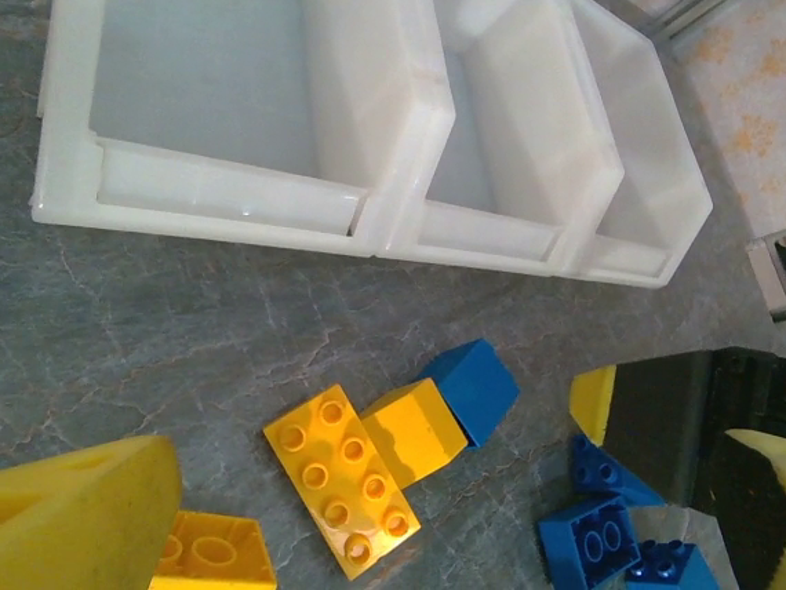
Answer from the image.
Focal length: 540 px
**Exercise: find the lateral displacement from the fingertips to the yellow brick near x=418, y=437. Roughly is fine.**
1 centimeter left

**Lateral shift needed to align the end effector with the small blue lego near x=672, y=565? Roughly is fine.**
12 centimeters right

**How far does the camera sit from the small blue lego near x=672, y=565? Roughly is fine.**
28 centimeters

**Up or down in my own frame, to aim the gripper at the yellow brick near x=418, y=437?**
down

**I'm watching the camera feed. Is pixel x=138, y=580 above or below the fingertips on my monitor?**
below

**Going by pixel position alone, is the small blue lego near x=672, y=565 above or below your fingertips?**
below

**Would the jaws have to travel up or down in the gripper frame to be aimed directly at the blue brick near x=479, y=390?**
down

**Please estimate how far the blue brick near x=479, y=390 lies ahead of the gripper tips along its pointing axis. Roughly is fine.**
12 centimeters

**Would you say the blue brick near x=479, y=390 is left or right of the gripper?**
right

